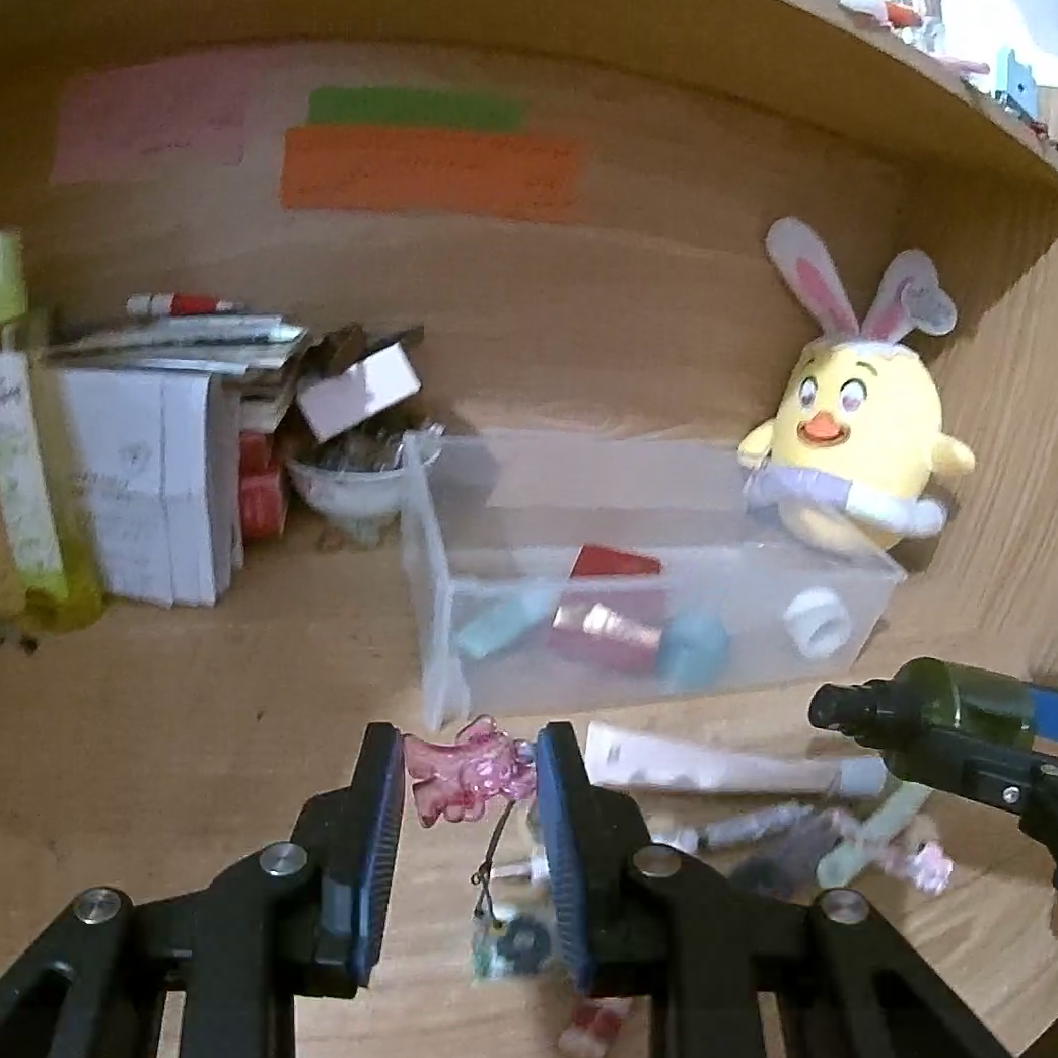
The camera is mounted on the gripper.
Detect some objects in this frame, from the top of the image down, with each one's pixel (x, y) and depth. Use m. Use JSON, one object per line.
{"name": "orange sticky note", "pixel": [523, 177], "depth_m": 0.376}
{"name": "red white small tube", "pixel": [140, 304], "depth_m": 0.364}
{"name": "yellow chick plush toy", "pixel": [852, 446], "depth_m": 0.387}
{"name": "white bowl", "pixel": [362, 504], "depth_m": 0.387}
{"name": "clear plastic bin", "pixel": [548, 572], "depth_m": 0.392}
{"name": "white tape roll", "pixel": [819, 624], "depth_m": 0.292}
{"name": "white squeeze tube", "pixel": [614, 757], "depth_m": 0.254}

